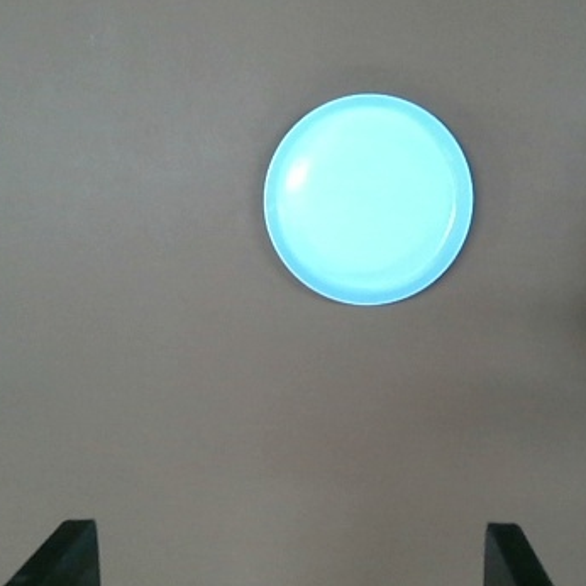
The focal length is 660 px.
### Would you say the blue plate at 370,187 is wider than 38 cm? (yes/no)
No

